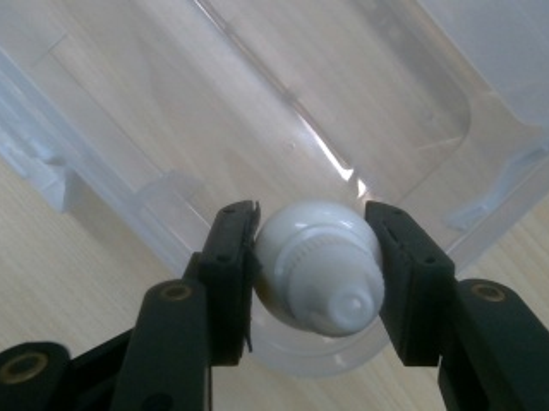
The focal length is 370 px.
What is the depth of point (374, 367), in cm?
23.9
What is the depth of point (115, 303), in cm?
22.8
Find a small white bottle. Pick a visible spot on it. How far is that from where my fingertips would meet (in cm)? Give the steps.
Where the fingertips would meet: pixel (303, 227), depth ~ 11.2 cm
Small white bottle: pixel (318, 285), depth ~ 7.1 cm
Forward = object depth - fingertip depth = 7.1 - 11.2 = -4.1 cm
Right of the fingertips ~ 0.0 cm
Down from the fingertips ~ 0.9 cm
Distance = sqrt(forward**2 + right**2 + down**2) = sqrt((-4.1)**2 + 0.0**2 + 0.9**2) = 4.2 cm
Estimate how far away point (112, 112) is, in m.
0.224
